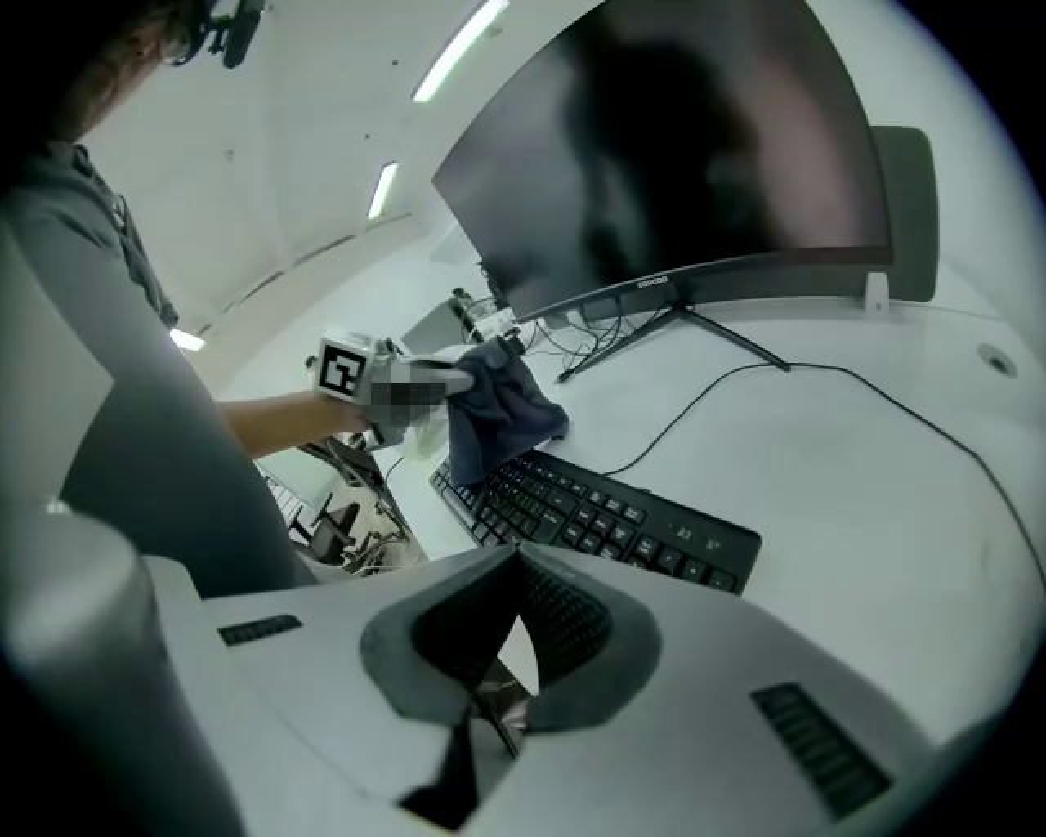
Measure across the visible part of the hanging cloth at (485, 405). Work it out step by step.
Actual span ≈ 14.9 cm
Endpoints: (460, 358), (514, 458)
Span in pixels = √((514 - 460)² + (458 - 358)²) = 114 px
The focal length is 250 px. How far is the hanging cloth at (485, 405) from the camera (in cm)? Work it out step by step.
Distance = focal length · actual span / span in pixels = 250 · 14.9 / 114 = 32.7 cm
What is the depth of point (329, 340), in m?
0.220
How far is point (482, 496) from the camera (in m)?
0.312
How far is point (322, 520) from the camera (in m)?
1.166
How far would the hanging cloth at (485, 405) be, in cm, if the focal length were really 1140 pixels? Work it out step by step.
Distance = focal length · actual span / span in pixels = 1140 · 14.9 / 114 = 149.0 cm
